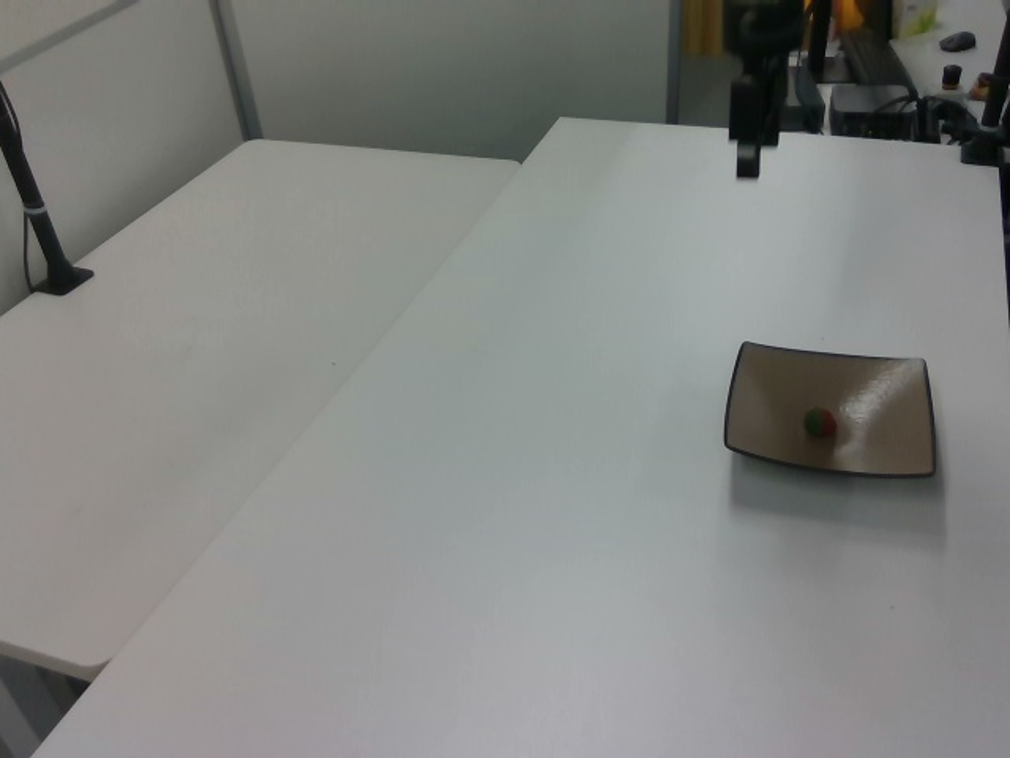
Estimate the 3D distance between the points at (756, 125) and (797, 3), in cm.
11.2
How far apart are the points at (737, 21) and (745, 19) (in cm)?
0.9
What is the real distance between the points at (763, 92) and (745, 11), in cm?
7.6
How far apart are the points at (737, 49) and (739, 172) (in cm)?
11.5
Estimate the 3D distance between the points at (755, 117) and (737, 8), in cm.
10.0
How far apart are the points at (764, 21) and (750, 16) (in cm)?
1.4
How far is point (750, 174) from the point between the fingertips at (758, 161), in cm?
5.6
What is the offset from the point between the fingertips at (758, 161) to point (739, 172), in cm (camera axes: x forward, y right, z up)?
-4.3, -3.0, -2.1
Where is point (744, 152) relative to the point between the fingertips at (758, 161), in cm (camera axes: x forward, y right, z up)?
-5.4, -2.8, -0.3
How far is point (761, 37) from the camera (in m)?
0.887
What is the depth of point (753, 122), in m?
0.895
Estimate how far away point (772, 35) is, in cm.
88.5
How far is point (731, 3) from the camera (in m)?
0.900
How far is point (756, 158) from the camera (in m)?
0.936
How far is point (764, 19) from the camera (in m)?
0.878
